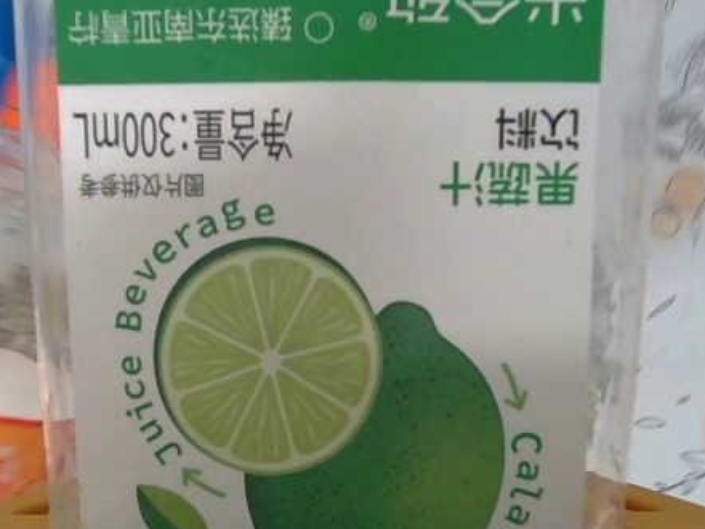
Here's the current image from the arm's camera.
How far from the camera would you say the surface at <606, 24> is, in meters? 0.056 m
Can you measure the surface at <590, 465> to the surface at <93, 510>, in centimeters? 4.7 cm
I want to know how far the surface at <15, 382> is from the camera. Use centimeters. 17.4 cm
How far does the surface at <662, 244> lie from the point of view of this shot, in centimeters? 17.8 cm
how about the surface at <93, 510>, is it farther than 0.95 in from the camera Yes
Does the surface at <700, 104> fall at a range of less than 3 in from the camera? No
